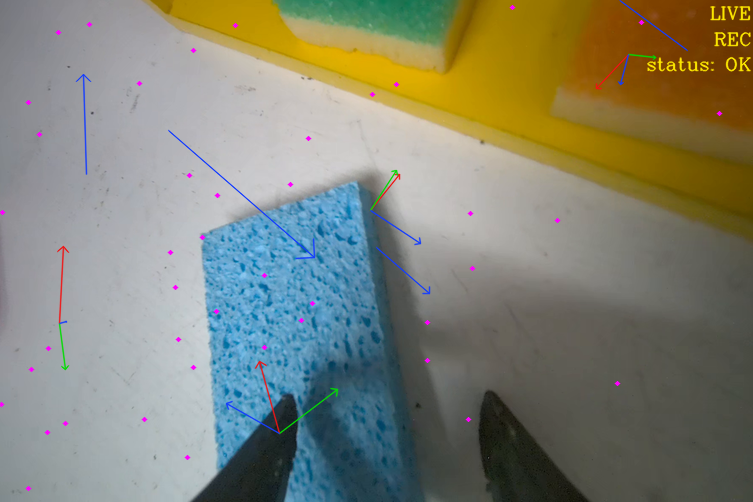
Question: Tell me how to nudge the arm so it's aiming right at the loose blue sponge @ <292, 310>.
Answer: Left by 35 millimetres; up by 18 millimetres.

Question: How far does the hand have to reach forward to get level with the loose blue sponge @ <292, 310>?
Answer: 24 millimetres.

